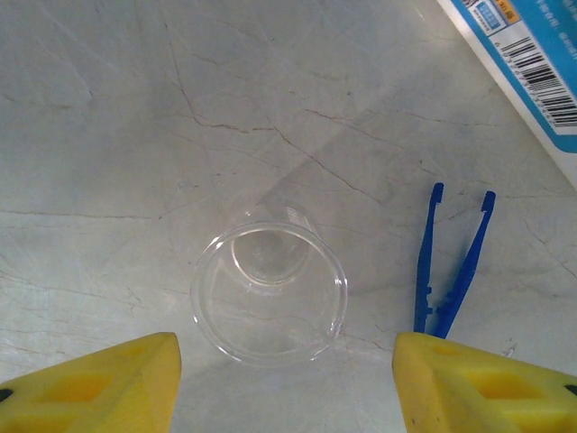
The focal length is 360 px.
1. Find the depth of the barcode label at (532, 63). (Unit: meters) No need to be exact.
0.12 meters
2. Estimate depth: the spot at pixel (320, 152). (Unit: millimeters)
160 millimeters
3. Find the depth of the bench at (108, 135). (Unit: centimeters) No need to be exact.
16 centimeters
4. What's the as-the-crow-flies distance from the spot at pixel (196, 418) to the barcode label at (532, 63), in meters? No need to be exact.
0.21 meters
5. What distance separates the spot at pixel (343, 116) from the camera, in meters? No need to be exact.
0.16 meters
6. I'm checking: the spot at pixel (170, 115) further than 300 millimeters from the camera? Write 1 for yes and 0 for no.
0
